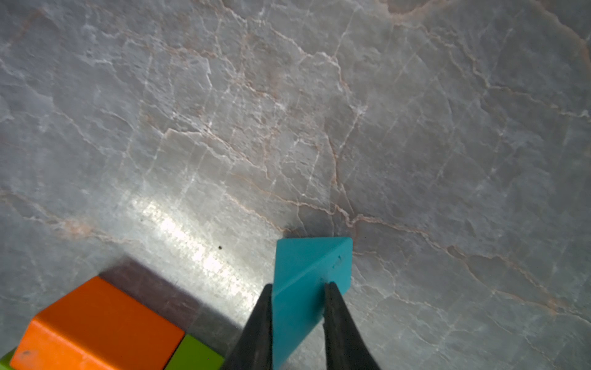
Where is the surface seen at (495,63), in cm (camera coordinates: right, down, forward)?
(9.5, -5.2, 9.8)

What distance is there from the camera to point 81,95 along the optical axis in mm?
103

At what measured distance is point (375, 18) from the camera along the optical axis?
0.096m

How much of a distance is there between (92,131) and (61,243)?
0.207 feet

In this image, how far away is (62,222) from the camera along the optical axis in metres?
0.113

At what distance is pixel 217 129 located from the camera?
10.4 centimetres

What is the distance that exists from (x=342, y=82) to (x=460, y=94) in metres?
0.058

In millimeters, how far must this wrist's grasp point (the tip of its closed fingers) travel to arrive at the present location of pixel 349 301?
41

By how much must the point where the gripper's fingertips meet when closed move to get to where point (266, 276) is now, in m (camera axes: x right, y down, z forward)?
(-0.018, 0.000, 0.021)

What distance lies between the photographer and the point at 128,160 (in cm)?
10.7

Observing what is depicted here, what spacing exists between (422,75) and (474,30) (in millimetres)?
29

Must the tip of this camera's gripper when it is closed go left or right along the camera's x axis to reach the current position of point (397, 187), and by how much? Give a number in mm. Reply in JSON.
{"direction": "right", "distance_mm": 52}

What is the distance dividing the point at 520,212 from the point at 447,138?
2.21 inches

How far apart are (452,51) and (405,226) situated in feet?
0.271

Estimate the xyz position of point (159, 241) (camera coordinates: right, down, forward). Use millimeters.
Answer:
(-76, 32, 114)

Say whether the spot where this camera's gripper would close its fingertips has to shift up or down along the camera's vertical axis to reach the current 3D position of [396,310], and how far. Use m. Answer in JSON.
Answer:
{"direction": "down", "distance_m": 0.020}

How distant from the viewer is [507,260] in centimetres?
11.4

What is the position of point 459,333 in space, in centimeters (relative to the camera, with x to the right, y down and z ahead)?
(9.6, 8.4, 12.2)

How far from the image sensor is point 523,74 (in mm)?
99

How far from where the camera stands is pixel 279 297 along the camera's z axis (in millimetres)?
77

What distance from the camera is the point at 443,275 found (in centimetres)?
11.6

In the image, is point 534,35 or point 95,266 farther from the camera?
point 95,266

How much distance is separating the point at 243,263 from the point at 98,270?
84 millimetres
